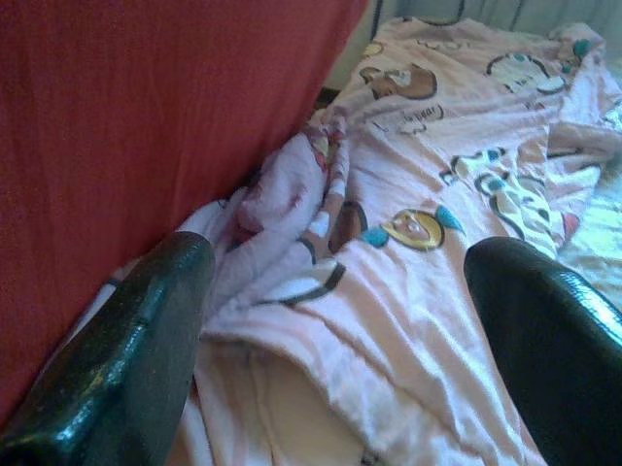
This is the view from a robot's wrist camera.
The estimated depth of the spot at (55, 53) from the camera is one hundred seventy-two millimetres.
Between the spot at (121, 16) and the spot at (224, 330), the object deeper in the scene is the spot at (224, 330).
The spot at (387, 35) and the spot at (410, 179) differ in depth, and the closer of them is the spot at (410, 179).
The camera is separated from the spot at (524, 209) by five hundred eighteen millimetres.
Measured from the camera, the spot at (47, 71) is one hundred seventy-three millimetres away.
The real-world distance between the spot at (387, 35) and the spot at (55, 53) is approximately one thousand fifty-six millimetres.
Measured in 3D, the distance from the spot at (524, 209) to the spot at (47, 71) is five hundred thirty-seven millimetres.
